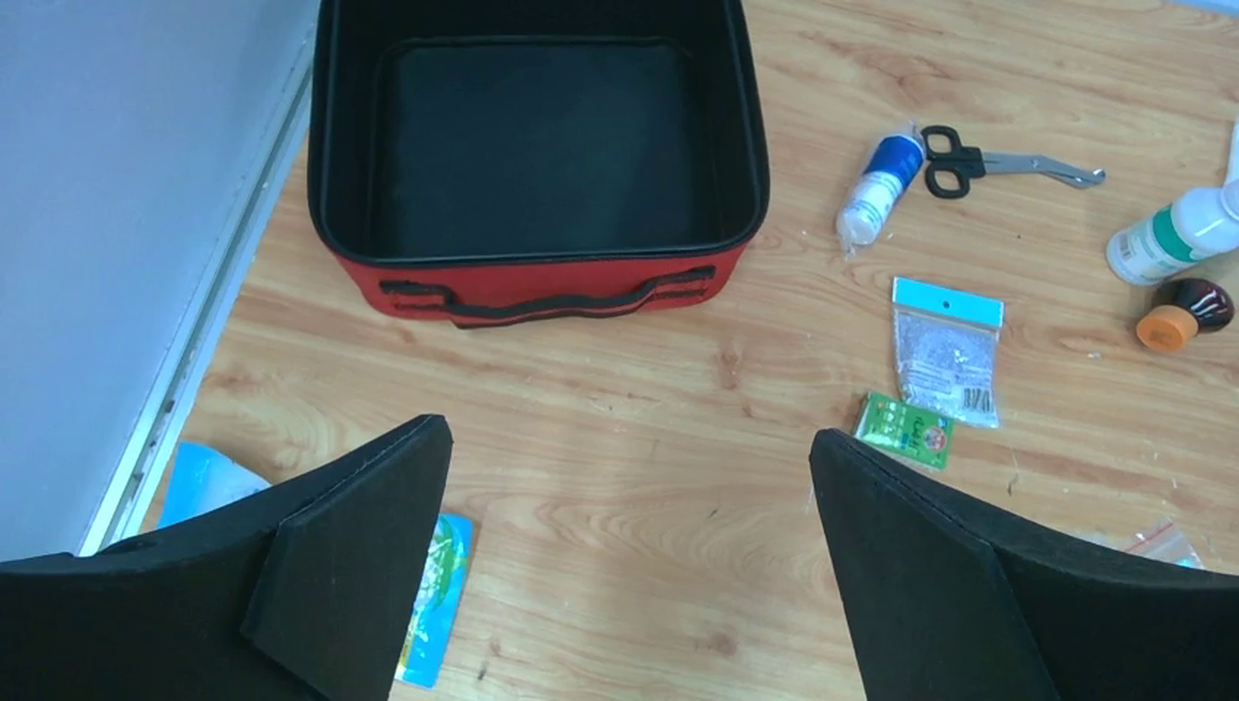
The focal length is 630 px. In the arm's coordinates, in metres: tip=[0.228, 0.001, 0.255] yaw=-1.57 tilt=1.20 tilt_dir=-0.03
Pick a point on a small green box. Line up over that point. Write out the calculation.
Small green box: at (900, 430)
Going straight down, the gripper lands at: (599, 518)
Error right in the image ≈ 0.187 m
Error up in the image ≈ 0.056 m
Image right, in the arm's axes = (cos(yaw), sin(yaw)) = (cos(-1.57), sin(-1.57)) = (0.001, -1.000)
Image up, in the arm's axes = (-sin(yaw), cos(yaw)) = (1.000, 0.001)
Move = error right × image right + error up × image up = 0.187 × (0.001, -1.000) + 0.056 × (1.000, 0.001) = (0.056, -0.187) m
Target = tip + move = (0.228, 0.001) + (0.056, -0.187) = (0.284, -0.186) m
Distance to move = √(0.056² + (-0.187)²) = 0.195 m
Lined up before moving (within 0.02 m)? 0.195 ≥ 0.02, so no
